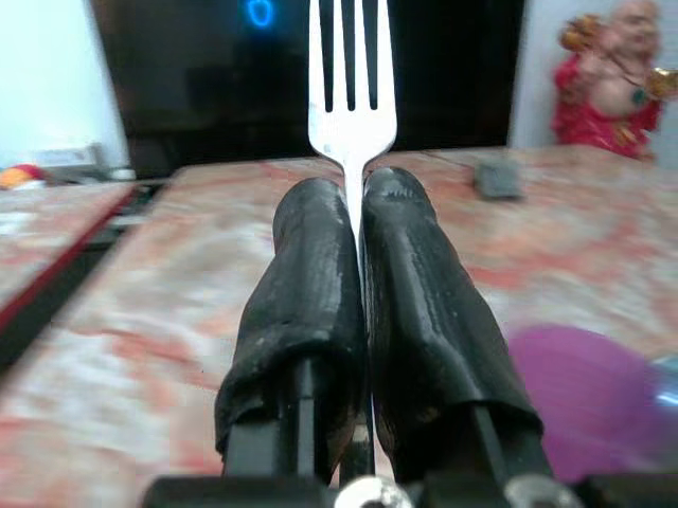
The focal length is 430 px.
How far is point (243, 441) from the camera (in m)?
0.067
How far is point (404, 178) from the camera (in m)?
0.097
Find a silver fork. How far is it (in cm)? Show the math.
Location: (352, 138)
Edge pixels: (308, 132), (395, 132)
Size in the image = 395 - 308 = 87 px
True size ≈ 2.2 cm
Depth = focal length * true size / size in the image = 430 * 2.2 / 87 = 10.9 cm
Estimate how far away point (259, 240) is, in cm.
56.4
